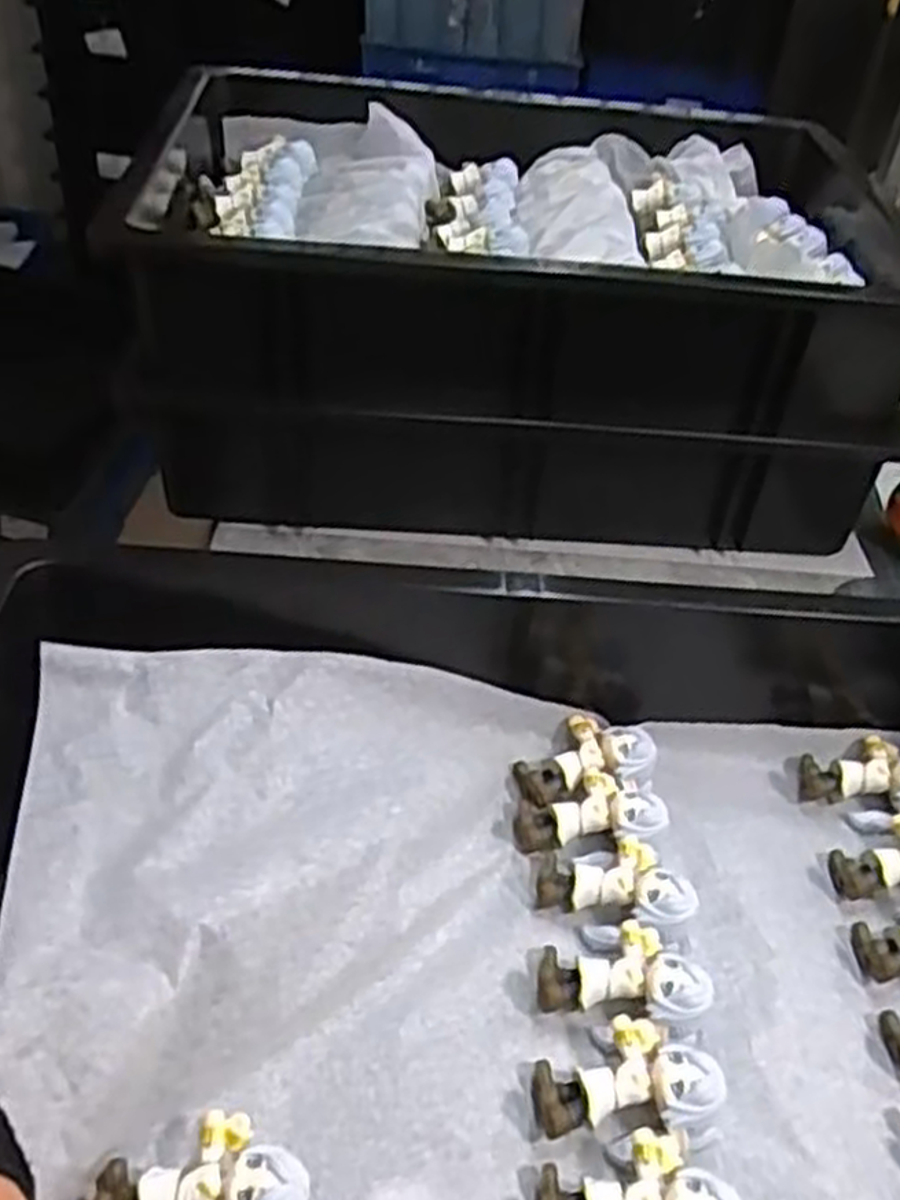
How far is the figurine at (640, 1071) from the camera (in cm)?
35.7
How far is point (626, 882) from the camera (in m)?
0.412
